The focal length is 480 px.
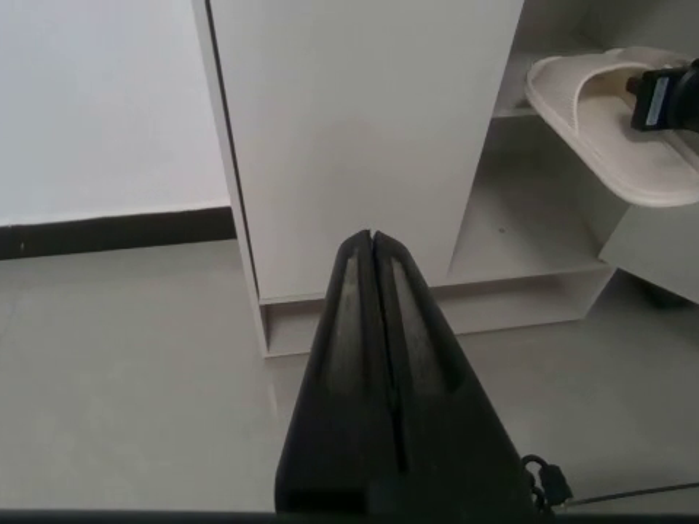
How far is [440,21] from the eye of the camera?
13.29 inches

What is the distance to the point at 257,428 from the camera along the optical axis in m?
0.56

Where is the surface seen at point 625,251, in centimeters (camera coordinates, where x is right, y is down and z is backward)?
(31.6, -1.2, -55.5)

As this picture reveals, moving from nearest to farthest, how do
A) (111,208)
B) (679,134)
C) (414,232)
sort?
(679,134)
(414,232)
(111,208)

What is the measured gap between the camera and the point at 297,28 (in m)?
0.32

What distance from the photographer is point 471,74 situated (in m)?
0.37

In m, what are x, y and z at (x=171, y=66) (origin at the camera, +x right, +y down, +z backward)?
(-0.212, -0.232, -0.557)

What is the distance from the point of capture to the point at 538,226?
62.1 centimetres

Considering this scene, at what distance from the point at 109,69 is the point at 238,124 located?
0.29m

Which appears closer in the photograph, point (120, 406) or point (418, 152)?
point (418, 152)

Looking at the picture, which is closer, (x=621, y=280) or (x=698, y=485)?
(x=698, y=485)

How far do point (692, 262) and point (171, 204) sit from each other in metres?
0.66

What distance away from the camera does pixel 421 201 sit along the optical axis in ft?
1.50

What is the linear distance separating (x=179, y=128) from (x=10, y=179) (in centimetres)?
24.2

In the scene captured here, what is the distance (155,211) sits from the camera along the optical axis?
690 mm

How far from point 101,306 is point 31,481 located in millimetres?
233

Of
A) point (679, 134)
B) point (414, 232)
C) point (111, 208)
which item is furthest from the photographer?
point (111, 208)

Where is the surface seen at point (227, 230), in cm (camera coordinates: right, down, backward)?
(-18.9, -4.9, -73.0)

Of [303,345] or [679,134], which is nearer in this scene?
[679,134]

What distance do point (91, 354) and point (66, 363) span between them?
0.03 meters

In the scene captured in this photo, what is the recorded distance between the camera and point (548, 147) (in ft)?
2.28

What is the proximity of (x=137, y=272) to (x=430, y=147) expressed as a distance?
0.49 metres

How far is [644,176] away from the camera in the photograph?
0.33 meters
